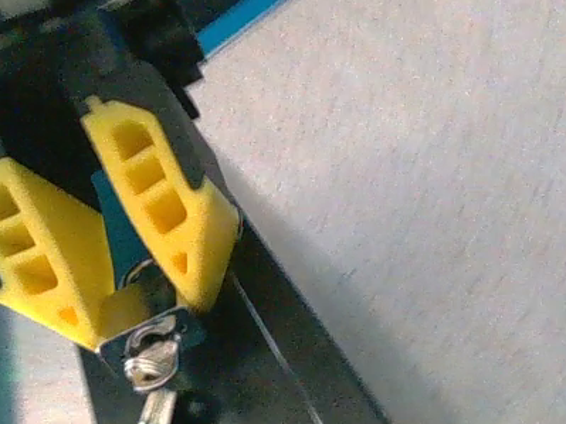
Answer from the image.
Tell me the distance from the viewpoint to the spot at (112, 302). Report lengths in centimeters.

17.4 centimeters.

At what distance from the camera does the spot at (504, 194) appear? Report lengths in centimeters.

37.6 centimeters.

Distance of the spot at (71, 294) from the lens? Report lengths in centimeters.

16.1 centimeters.

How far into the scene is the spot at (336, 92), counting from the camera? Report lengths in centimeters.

53.2 centimeters.

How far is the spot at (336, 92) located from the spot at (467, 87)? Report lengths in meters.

0.124 meters.

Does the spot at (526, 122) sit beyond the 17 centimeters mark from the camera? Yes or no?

Yes.

